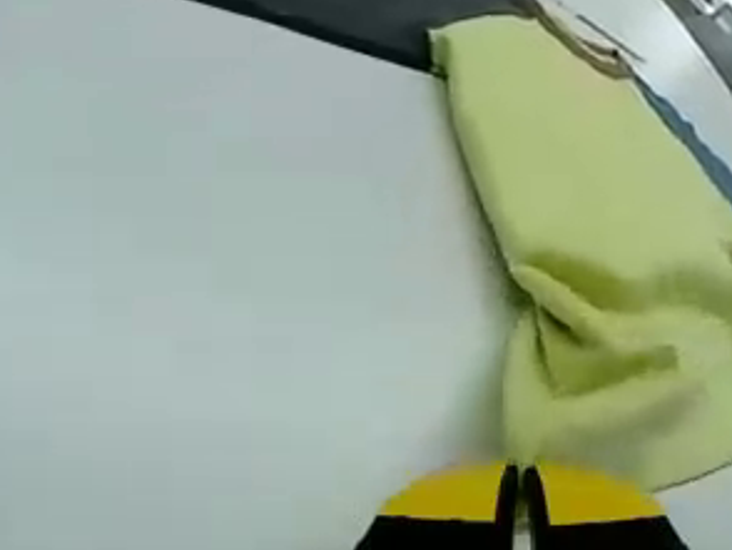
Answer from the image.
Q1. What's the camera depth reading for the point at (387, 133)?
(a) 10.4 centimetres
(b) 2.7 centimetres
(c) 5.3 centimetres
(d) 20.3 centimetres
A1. d

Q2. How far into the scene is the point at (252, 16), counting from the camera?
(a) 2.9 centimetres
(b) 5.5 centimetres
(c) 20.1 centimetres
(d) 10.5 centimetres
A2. c

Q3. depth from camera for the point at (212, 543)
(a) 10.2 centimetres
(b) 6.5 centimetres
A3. a

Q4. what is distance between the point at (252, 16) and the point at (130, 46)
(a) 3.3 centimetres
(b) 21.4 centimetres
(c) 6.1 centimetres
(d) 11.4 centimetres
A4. c

